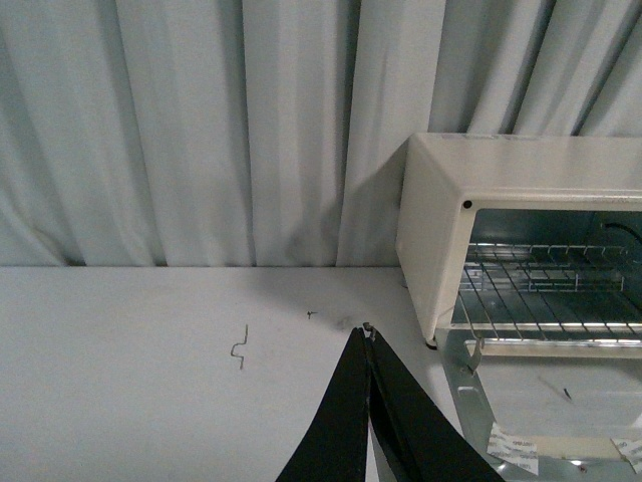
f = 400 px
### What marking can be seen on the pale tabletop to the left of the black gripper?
There is a thin, dark squiggly line on it.

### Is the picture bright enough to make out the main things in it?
Yes, the light is soft and the main things are easy to make out.

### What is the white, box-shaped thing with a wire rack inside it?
It looks like a toaster oven with its front open.

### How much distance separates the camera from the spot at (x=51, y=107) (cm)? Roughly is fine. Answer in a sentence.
From the lens, the spot at (x=51, y=107) is about 45 cm away.

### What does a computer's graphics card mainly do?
It produces the images that are shown on the screen.

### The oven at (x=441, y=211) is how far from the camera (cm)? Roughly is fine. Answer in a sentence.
The distance from the camera to the oven at (x=441, y=211) comes out to 38 cm.

